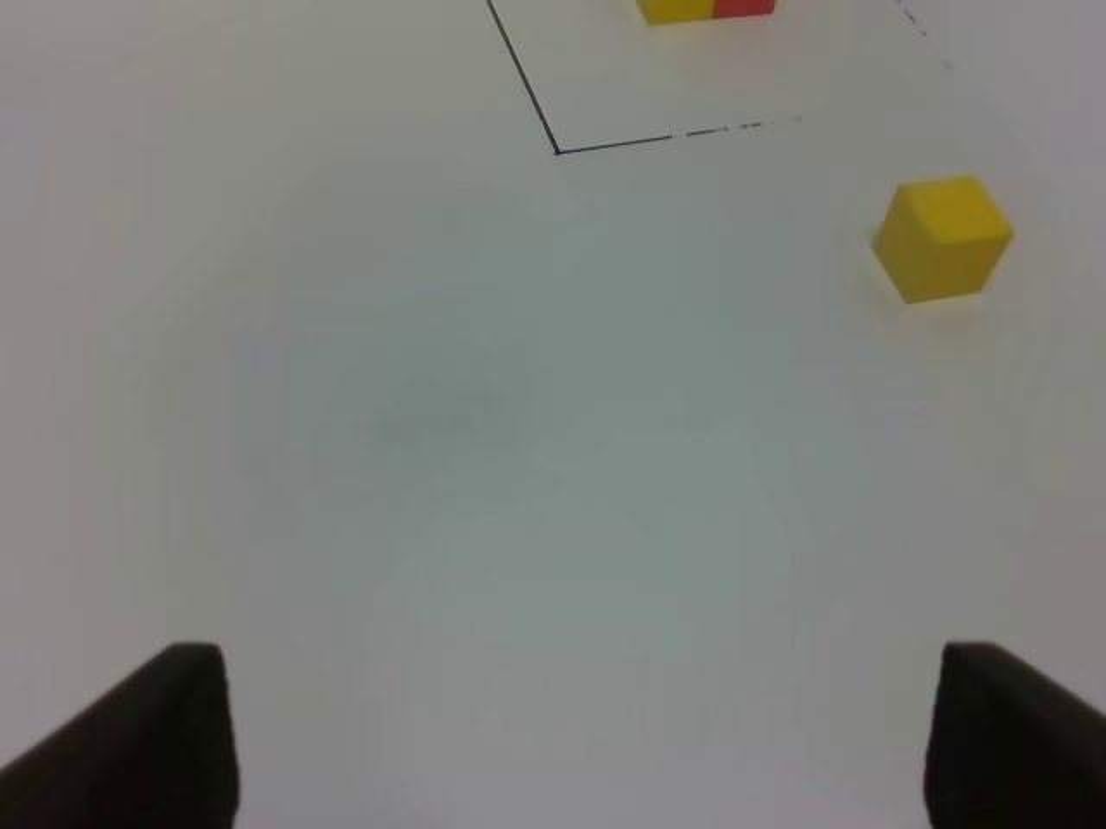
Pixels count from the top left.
Q: What's the distance from my viewpoint to the yellow cube at x=942, y=239? No need to be exact. Tell me briefly.
A: It's roughly 42 cm from the lens.
Q: How wide is the yellow cube at x=942, y=239 where the fingers would close on it? No need to be exact. Tell me briefly.
A: The yellow cube at x=942, y=239: about 6 cm.
